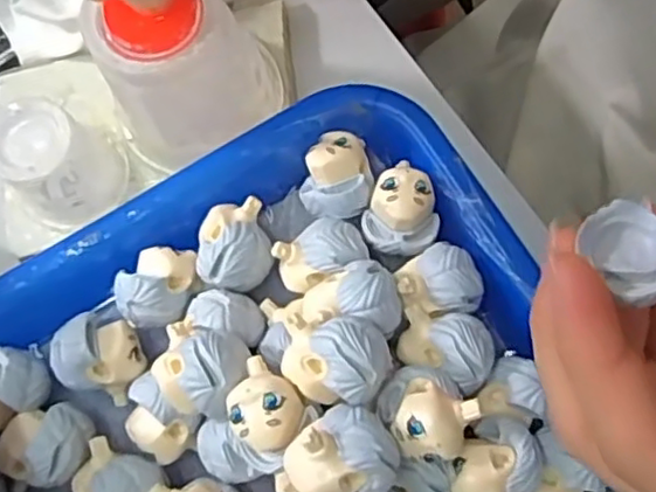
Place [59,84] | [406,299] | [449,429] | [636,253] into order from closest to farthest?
[636,253] < [449,429] < [406,299] < [59,84]

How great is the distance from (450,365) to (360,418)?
0.117ft

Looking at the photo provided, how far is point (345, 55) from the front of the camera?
0.276m

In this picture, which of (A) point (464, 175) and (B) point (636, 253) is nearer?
(B) point (636, 253)

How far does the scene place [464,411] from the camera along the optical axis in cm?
19.2

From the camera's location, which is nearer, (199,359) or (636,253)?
(636,253)

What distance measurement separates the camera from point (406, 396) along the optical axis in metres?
0.194

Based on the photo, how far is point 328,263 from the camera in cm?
22.4

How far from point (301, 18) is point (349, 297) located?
0.126 m

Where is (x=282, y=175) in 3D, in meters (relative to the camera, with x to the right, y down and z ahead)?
(-0.015, -0.024, 0.248)

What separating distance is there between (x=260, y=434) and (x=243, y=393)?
0.037 feet

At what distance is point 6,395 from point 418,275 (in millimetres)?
126

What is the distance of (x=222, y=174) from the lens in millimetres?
238

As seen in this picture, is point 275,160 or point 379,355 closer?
point 379,355

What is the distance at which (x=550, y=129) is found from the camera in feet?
1.129

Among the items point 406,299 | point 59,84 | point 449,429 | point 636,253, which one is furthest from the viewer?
point 59,84

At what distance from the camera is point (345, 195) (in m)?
0.231

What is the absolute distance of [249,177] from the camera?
242mm

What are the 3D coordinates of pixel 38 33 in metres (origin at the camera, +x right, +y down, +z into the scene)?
(-0.105, -0.078, 0.268)

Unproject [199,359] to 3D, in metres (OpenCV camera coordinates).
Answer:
(-0.034, 0.030, 0.201)

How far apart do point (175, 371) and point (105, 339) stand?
0.113ft

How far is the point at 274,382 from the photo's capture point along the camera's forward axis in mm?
197

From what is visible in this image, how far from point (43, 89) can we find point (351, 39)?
11.5 cm
